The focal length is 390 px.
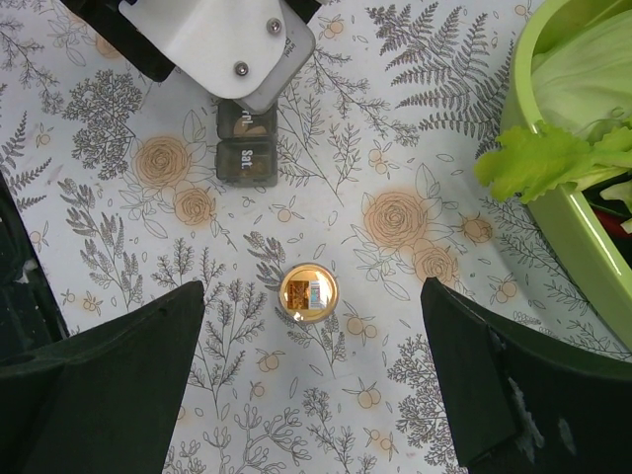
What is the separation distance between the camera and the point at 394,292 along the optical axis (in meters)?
0.261

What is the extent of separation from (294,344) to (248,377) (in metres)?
0.038

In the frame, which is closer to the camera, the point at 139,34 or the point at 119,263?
the point at 139,34

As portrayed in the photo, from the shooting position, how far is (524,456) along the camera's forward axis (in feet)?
0.253

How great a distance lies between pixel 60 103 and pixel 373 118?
0.233 m

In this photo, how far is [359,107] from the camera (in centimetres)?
28.1

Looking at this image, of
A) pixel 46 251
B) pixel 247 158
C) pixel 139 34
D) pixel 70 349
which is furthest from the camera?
pixel 46 251

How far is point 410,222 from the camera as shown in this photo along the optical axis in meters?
0.268

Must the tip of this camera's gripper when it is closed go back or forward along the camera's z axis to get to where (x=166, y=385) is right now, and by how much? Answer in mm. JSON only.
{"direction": "back", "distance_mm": 37}

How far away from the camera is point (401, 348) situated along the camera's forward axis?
0.256m

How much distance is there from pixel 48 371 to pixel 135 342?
27 mm

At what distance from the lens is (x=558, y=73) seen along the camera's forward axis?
203 millimetres

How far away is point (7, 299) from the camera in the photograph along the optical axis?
26.9 cm

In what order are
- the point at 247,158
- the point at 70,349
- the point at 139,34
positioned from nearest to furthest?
the point at 70,349, the point at 139,34, the point at 247,158

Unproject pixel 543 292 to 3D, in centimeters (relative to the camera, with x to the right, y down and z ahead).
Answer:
(15.3, 3.5, 25.8)

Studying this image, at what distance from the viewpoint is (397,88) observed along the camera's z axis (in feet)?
0.926

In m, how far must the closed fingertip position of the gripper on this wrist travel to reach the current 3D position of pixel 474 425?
0.071

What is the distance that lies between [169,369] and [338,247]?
166 millimetres

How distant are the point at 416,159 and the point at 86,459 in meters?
0.251

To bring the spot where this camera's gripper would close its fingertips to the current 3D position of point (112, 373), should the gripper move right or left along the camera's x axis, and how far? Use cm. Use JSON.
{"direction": "left", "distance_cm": 4.3}

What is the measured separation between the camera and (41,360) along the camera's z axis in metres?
0.074

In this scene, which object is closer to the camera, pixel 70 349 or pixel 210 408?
pixel 70 349

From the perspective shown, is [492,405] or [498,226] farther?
[498,226]

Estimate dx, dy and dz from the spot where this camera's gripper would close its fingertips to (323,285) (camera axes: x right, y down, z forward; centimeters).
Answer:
(0.6, 0.9, 10.0)

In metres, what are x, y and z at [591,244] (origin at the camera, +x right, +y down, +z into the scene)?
(0.135, 0.002, 0.189)

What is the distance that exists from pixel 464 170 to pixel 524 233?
0.195 feet

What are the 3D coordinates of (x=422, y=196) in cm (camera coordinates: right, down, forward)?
(7.4, -3.2, 27.0)
